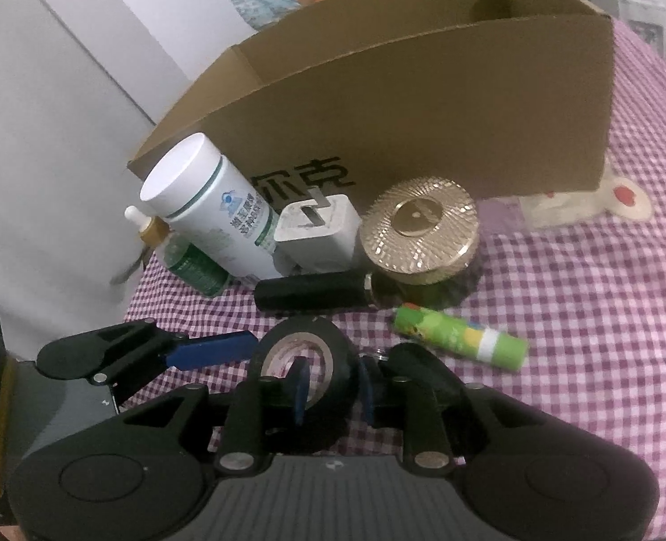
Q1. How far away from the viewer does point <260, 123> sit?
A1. 6.6 inches.

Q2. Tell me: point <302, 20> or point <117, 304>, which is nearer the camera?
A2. Point <302, 20>.

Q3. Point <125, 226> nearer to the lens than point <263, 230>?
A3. No.

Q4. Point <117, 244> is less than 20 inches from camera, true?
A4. No.

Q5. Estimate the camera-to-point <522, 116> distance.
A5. 5.1 inches.

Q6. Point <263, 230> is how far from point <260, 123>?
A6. 2.5 inches.

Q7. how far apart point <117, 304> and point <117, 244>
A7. 8.7 inches.

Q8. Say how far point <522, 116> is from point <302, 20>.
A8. 10.7 inches.

